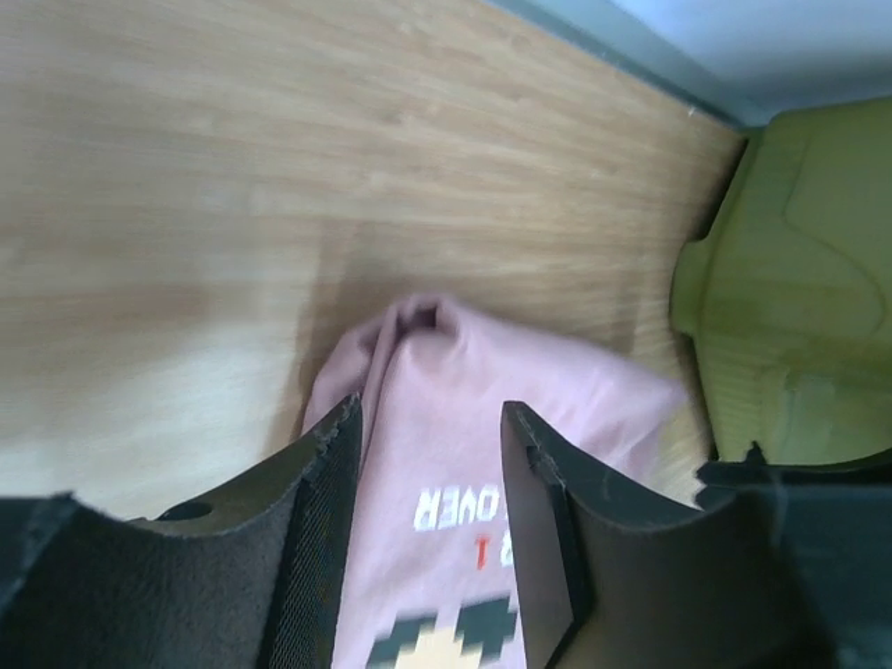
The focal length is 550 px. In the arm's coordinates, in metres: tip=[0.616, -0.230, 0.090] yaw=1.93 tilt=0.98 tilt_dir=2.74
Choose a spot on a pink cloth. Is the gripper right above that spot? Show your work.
Pink cloth: pixel (435, 365)
Where the gripper would land: (303, 359)
Error right in the image ≈ 0.030 m
Error up in the image ≈ -0.002 m
Image right, in the arm's axes = (cos(yaw), sin(yaw)) = (cos(1.93), sin(1.93)) = (-0.352, 0.936)
Image up, in the arm's axes = (-sin(yaw), cos(yaw)) = (-0.936, -0.352)
Move = error right * image right + error up * image up = 0.030 * (-0.352, 0.936) + (-0.002) * (-0.936, -0.352) = (-0.009, 0.029) m
Goal = tip + move = (0.616, -0.230) + (-0.009, 0.029) = (0.607, -0.201) m
Length of the move = sqrt((-0.009)^2 + 0.029^2) = 0.030 m
Lined up (within 0.02 m)? 0.030 >= 0.02, so no
